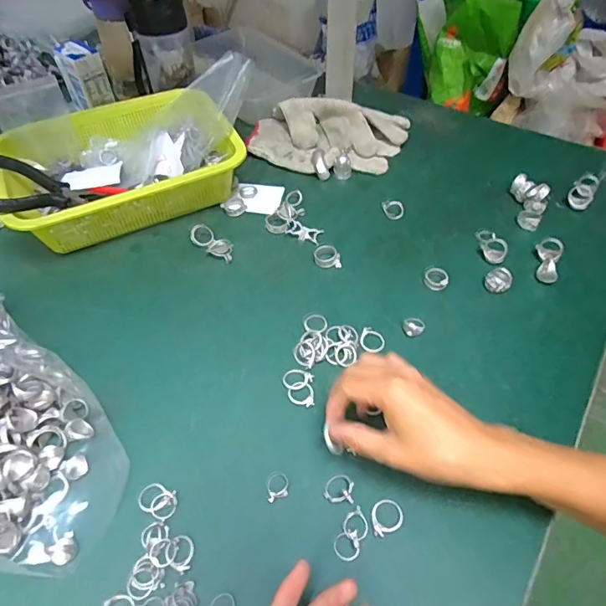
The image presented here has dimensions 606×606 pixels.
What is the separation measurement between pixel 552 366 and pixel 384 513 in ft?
0.687

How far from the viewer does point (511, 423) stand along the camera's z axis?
402 millimetres

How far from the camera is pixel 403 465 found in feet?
1.018

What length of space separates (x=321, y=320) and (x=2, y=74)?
67.7 cm

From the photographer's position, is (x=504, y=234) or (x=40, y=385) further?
(x=504, y=234)

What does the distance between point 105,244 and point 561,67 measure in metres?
1.362

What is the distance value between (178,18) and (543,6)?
1.126 m

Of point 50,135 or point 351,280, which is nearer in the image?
point 351,280

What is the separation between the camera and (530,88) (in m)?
1.352

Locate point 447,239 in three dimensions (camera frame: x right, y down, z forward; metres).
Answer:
(0.167, -0.073, 0.541)

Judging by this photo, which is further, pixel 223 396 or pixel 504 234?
pixel 504 234

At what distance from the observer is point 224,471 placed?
378mm

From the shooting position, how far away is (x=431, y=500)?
1.173 ft

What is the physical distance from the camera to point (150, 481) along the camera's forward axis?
374 millimetres

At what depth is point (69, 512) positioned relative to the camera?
0.361 m

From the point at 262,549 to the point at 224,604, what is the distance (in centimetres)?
4.2

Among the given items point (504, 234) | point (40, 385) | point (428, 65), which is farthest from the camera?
point (428, 65)

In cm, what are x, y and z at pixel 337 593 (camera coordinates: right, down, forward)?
(2.1, 17.5, 28.1)

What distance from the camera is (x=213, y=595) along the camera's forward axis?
1.066 feet

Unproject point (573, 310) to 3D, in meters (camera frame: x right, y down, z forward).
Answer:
(0.272, 0.007, 0.468)

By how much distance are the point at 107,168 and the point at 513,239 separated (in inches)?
19.86

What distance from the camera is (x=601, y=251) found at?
0.521 meters

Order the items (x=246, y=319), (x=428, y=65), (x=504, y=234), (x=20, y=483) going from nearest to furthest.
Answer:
(x=20, y=483) < (x=246, y=319) < (x=504, y=234) < (x=428, y=65)
